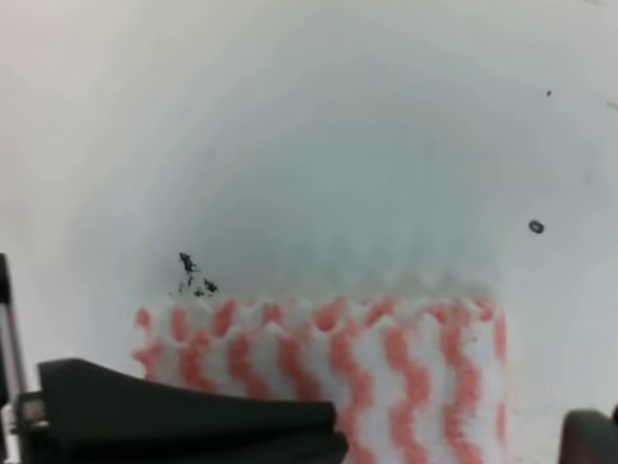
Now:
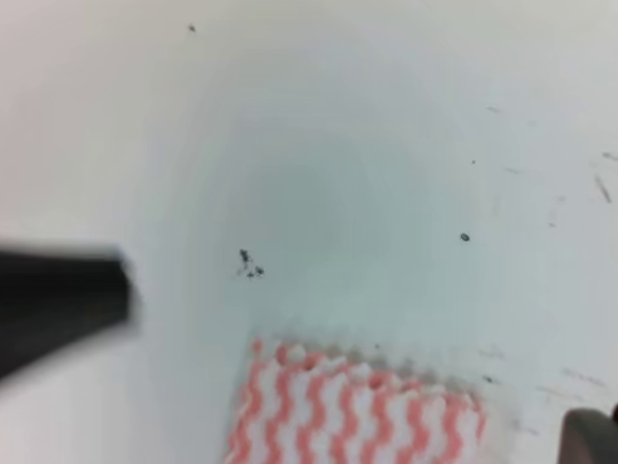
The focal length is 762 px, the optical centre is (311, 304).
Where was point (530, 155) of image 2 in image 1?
out of view
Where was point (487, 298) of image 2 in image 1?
[563, 323]
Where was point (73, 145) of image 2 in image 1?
out of view
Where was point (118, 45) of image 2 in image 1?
out of view
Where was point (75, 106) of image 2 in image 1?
out of view
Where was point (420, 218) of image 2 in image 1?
[451, 197]
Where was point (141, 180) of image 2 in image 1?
[25, 150]
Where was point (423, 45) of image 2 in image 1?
out of view
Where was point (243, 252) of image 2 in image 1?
[183, 256]
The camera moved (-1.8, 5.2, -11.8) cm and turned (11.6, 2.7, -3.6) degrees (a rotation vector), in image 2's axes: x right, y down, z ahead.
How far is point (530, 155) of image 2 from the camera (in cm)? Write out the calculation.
Match in image 1: out of view, so can't triangulate
Depth by eye ≈ 32.2 cm
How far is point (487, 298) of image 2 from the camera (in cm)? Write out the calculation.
Match in image 1: (563, 323)
Lens distortion: small
Corrected for the turn = (563, 323) rotated by (-11.6, -2.7, 3.6) degrees = (523, 494)
Parallax in y = 494 - 298 = 196 px
Pixels from centre = 494 - 304 = 190 px
Depth = (focal length × move down - pixels from centre × move ahead) / parallax = (762 × 5.2 - 190 × (-11.8)) / 196 = (3962.4 - (-2242)) / 196 = 6204.4 / 196 = 31.7 cm
